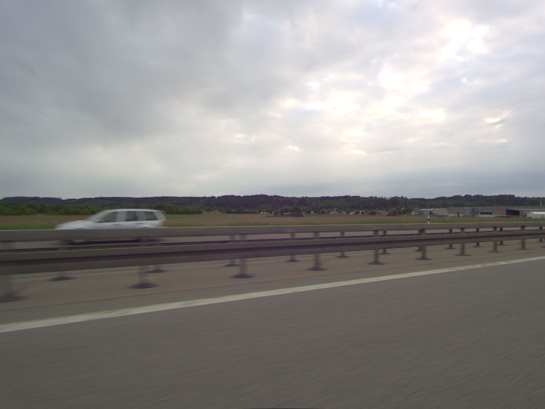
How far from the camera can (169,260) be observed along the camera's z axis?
619 centimetres

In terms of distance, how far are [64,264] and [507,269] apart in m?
9.35

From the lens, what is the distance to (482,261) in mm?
8713

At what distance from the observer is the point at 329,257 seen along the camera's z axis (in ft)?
35.4

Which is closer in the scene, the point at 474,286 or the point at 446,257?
the point at 474,286

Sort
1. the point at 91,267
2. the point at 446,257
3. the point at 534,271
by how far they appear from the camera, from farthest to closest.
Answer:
the point at 446,257 → the point at 534,271 → the point at 91,267

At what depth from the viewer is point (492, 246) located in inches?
546

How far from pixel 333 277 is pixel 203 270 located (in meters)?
3.25

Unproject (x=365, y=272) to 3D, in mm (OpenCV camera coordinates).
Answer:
(2065, 1453, 7350)

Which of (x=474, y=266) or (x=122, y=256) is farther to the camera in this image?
(x=474, y=266)

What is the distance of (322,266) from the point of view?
8.14 metres

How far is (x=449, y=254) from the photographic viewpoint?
35.4 feet

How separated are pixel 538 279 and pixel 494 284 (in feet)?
4.69

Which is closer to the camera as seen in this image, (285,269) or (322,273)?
(322,273)

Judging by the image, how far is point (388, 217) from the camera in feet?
105

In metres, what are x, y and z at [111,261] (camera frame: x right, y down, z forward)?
(-2.69, 0.92, 5.72)

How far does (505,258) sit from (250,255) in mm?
7846

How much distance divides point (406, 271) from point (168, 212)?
11694 mm

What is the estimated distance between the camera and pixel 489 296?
5466 mm

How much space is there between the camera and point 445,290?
5861mm

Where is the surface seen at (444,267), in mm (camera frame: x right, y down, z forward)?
(4217, 1476, 8042)

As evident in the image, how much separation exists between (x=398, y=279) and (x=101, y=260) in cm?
548

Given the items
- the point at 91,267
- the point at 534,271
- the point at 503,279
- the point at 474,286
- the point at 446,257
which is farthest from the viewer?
the point at 446,257
